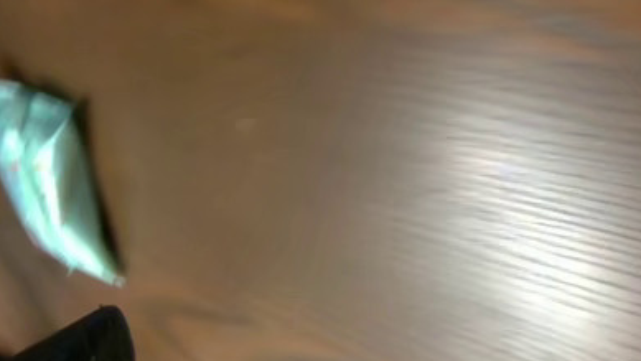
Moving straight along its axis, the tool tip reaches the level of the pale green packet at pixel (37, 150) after 20 cm.
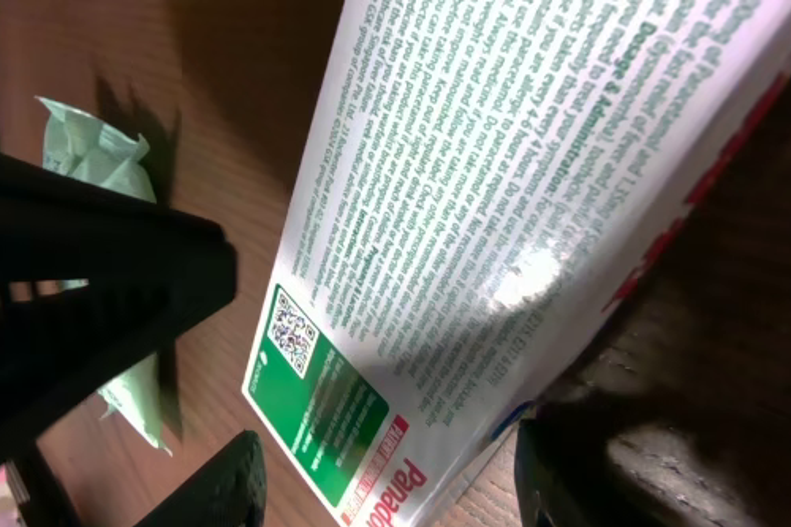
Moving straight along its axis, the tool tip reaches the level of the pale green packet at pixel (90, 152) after 11 cm.
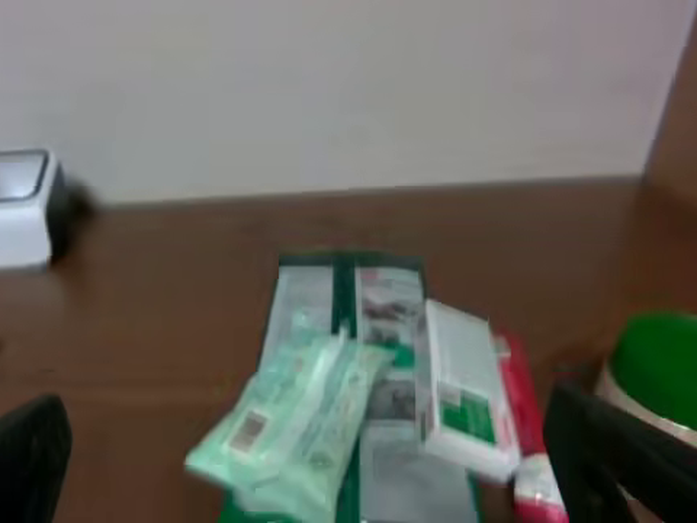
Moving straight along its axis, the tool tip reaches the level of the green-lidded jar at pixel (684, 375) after 11 cm.
